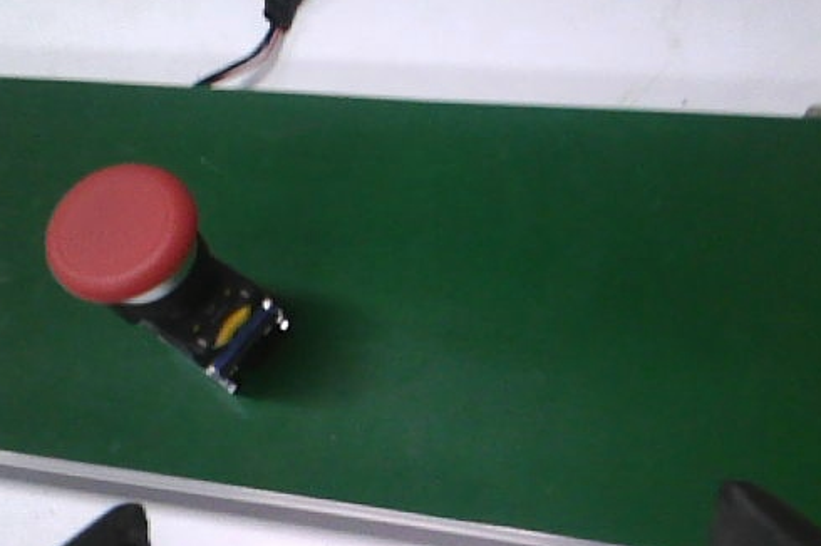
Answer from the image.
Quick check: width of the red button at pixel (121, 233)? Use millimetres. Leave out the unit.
37
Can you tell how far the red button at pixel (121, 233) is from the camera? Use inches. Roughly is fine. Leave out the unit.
8
